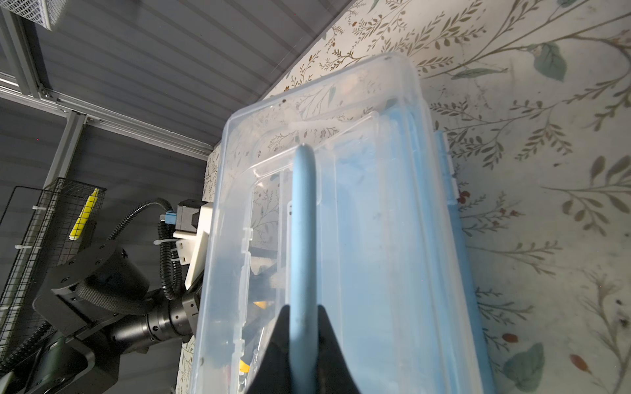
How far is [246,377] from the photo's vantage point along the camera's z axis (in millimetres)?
210

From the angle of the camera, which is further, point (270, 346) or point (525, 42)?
point (525, 42)

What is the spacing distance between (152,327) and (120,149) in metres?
0.679

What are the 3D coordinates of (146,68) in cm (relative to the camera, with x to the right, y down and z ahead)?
(-38.1, -28.2, 53.6)

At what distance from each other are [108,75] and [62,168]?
0.276m

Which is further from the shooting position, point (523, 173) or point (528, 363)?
point (523, 173)

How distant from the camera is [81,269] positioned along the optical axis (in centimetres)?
21.2

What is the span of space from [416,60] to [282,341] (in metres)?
0.298

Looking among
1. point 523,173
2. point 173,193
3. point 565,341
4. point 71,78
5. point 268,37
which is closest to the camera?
point 565,341

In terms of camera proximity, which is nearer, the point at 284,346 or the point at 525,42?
the point at 284,346

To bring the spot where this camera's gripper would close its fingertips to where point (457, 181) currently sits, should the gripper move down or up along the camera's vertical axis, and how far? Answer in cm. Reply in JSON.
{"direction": "up", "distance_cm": 6.0}

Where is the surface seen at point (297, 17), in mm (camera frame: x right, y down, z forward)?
(-12, -319, 430)

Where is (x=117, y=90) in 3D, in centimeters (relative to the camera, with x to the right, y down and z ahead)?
(-50.9, -26.0, 60.1)

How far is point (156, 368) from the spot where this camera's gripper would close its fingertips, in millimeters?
822

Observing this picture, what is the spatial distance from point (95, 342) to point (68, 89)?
0.688m

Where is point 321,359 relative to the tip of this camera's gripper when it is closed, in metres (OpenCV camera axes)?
(0.006, -0.005, -0.030)

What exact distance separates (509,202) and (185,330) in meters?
0.331

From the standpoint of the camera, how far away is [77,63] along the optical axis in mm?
524

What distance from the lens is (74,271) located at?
0.693ft

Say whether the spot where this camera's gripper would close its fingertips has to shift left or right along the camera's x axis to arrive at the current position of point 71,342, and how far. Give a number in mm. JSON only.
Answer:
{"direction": "left", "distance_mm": 223}

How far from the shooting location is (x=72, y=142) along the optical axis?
622mm

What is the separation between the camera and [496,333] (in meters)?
0.163

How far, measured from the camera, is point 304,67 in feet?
1.446

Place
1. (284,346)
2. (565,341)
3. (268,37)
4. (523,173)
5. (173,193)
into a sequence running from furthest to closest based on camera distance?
1. (173,193)
2. (268,37)
3. (523,173)
4. (565,341)
5. (284,346)

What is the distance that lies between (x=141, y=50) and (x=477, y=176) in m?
0.658

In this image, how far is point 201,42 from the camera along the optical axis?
47.8 centimetres

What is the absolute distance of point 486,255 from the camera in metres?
0.176
